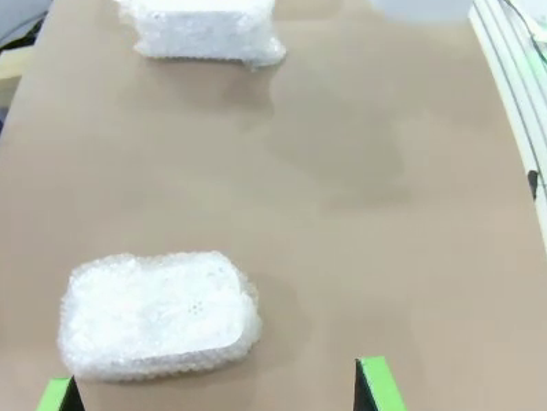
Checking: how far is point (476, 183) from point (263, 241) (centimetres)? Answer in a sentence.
The vector from point (476, 183) to point (263, 241) has a length of 22.7 cm.

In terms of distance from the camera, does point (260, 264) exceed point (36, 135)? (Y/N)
N

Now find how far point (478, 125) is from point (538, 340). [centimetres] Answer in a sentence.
The Euclidean distance from point (538, 340) to point (478, 125) measures 24.0 cm.

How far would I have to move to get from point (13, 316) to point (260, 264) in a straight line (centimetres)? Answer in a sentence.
Taking depth into account, point (13, 316) and point (260, 264) are 24.2 cm apart.

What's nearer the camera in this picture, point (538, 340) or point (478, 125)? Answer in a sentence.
Depth-wise, of point (538, 340) and point (478, 125), the nearer is point (538, 340).

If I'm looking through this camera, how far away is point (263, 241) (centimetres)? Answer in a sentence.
In camera coordinates, point (263, 241) has a depth of 45.8 cm.

